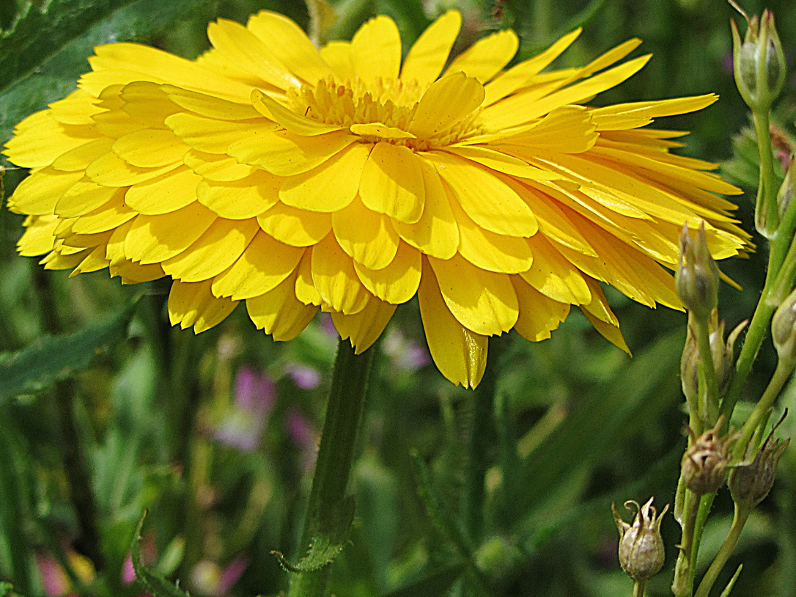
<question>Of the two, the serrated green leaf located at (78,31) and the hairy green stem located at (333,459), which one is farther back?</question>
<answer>the serrated green leaf</answer>
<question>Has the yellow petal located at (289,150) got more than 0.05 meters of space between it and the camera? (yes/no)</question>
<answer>yes</answer>
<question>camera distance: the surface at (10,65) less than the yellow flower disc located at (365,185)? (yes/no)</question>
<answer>no</answer>
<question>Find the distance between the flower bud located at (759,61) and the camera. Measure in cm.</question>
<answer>11.0 centimeters</answer>
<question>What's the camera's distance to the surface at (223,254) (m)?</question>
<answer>0.121 meters</answer>
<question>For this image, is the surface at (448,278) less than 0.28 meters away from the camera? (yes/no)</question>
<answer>yes</answer>
